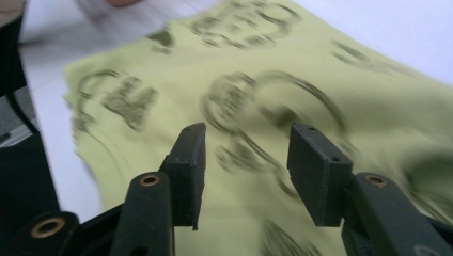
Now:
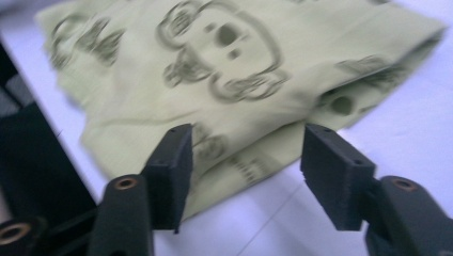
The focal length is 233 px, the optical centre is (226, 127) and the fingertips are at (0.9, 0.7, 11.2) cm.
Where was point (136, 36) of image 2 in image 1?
[175, 103]
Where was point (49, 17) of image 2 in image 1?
[75, 72]
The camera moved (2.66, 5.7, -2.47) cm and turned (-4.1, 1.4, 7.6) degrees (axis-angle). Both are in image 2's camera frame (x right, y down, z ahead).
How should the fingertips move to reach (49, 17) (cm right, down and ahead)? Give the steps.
Match in image 1: (75, 72)
Lens distortion: small
With the camera's turn undone = (75, 72) rotated by (4.1, -1.4, -7.6) degrees = (57, 75)
Parallax in y = 75 − 17 = 58 px
Pixels from centre = 75 − 127 = -52 px
Depth = (focal length × move down − pixels from centre × move ahead) ÷ parallax = (233 × 5.7 − (-52) × (-2.47)) ÷ 58 = (1328.1 − 128.44) ÷ 58 = 1199.66 ÷ 58 = 20.7 cm
Right of the camera = (x − centre x) × depth ÷ focal length = (49 − 226) × 20.7 ÷ 233 = -15.7 cm
Down from the camera = (y − centre y) × depth ÷ focal length = (17 − 127) × 20.7 ÷ 233 = -9.8 cm
From the fingertips = (right, down, depth) − fingertips = (-15.7, -9.8, 20.7) − (0.9, 0.7, 11.2) = (-16.6, -10.5, 9.5) cm
Would the fingertips close on that exact spot? no
